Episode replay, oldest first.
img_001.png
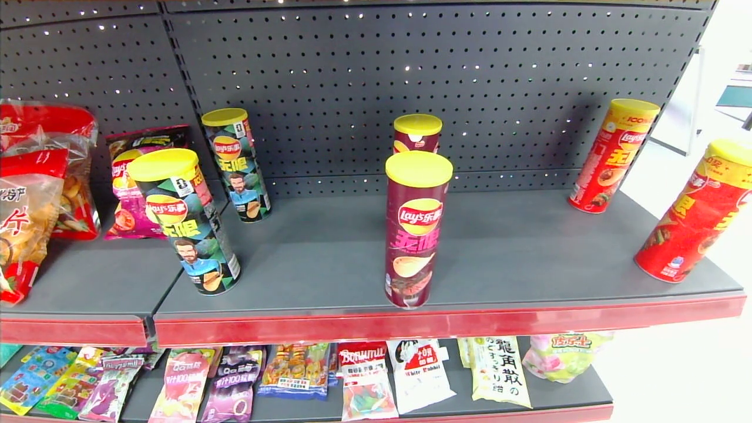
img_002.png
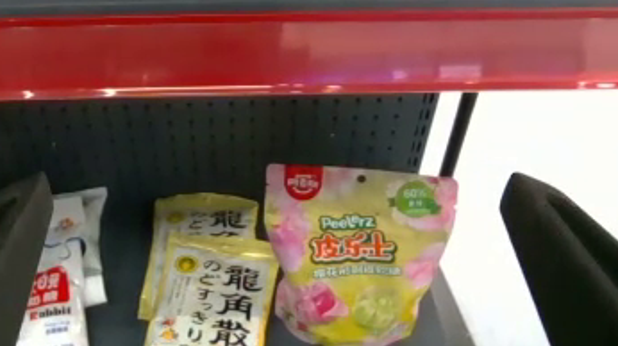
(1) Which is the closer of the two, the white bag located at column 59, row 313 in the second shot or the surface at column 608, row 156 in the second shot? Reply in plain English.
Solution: Looks like the white bag located at column 59, row 313 in the second shot.
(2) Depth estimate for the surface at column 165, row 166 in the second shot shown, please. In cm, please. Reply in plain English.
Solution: 74.1 cm, roughly.
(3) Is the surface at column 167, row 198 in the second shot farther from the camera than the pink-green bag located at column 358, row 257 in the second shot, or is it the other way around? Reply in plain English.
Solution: The surface at column 167, row 198 in the second shot is more distant.
